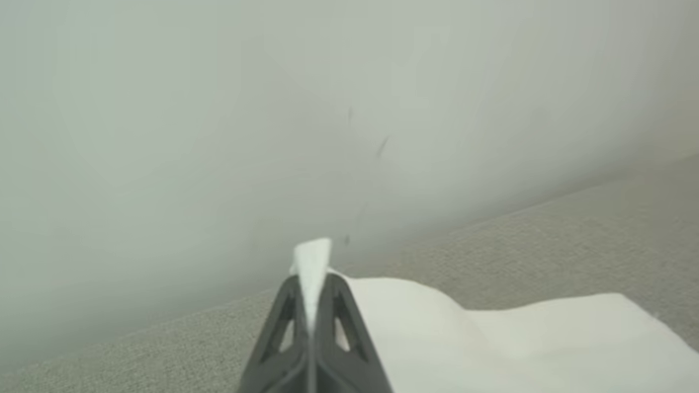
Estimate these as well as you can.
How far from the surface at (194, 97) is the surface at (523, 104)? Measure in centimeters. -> 31
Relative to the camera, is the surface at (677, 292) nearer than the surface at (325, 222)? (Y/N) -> Y
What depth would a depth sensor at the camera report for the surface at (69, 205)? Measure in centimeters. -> 31
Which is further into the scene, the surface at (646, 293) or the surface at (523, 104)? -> surface at (523, 104)
